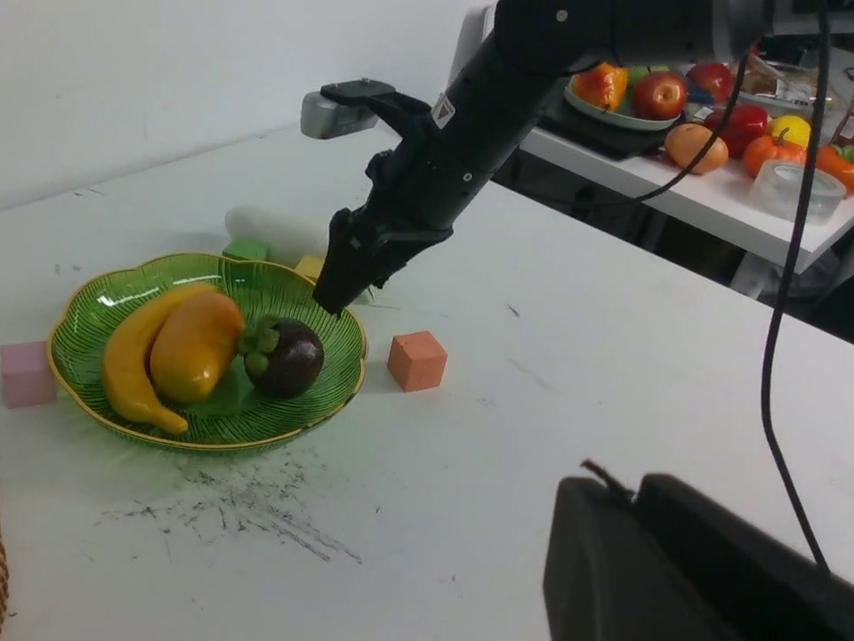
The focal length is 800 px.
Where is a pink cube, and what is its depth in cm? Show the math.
Position in the image: (29, 381)
Opposite edges: (25, 344), (31, 405)
Size in the image = √((31 - 25)² + (405 - 344)²) = 61 px
Real size ≈ 4.6 cm
Distance = focal length · real size / size in the image = 800 · 4.6 / 61 = 60.3 cm
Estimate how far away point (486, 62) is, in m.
0.480
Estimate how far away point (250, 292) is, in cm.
71.8
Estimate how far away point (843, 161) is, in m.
1.103
